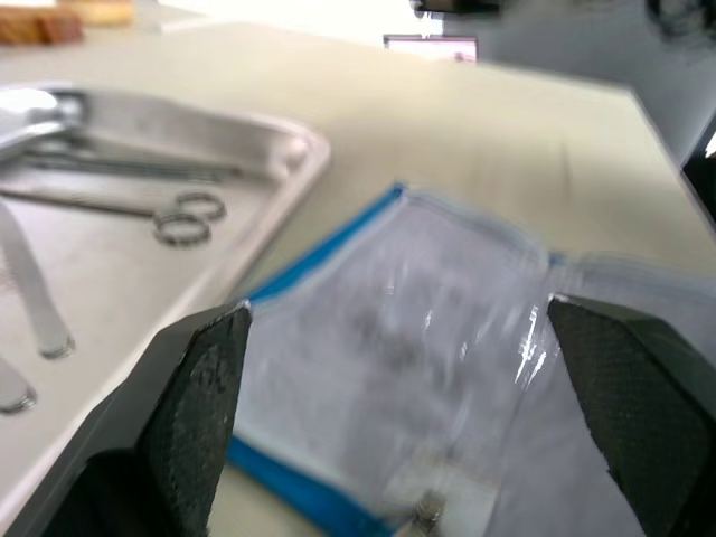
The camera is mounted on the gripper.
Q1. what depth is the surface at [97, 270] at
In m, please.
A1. The camera is 0.198 m from the surface at [97, 270].

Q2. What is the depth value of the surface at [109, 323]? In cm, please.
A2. Around 17.1 cm.

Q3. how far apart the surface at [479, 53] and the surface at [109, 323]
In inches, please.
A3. Around 30.7 in, point to point.

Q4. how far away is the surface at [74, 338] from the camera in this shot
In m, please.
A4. Around 0.163 m.

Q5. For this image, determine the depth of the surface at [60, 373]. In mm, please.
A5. Somewhere near 150 mm.

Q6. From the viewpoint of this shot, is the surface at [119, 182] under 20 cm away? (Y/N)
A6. N.

